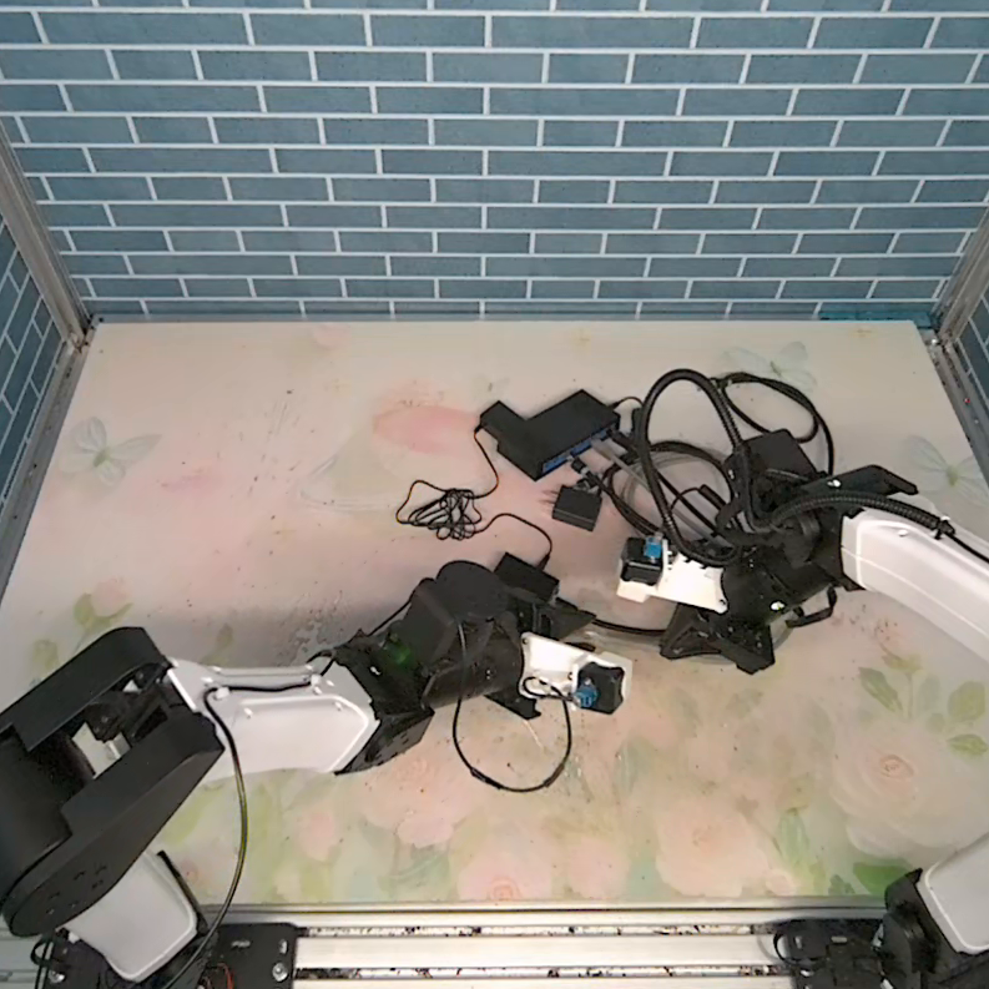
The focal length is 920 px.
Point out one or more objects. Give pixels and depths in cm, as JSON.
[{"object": "small black power adapter", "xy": [576, 505], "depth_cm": 103.7}, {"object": "aluminium front rail", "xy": [588, 979], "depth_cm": 76.5}]
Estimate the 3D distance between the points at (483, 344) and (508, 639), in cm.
54.5
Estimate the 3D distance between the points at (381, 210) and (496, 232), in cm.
15.0
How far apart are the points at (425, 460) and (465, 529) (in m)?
0.11
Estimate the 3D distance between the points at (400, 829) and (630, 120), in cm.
78.0
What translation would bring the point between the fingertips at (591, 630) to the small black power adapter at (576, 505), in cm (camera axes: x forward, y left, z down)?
19.1, -0.7, -9.4
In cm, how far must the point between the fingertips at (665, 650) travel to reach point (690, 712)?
9.5
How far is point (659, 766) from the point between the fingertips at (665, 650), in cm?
11.5
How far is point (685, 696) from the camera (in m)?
0.91
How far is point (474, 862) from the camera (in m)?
0.81
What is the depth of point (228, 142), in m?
1.07
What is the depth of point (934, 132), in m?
1.07
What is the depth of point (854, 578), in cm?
64.1
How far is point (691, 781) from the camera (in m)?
0.86
